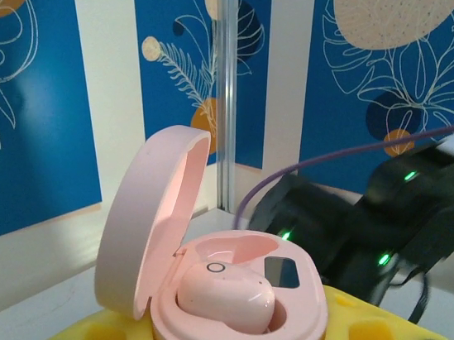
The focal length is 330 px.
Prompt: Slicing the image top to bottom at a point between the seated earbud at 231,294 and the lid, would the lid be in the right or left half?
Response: Left.

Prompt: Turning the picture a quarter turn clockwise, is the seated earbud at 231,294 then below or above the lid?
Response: Below.

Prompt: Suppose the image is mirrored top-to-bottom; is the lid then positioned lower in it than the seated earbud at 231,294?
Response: Yes.

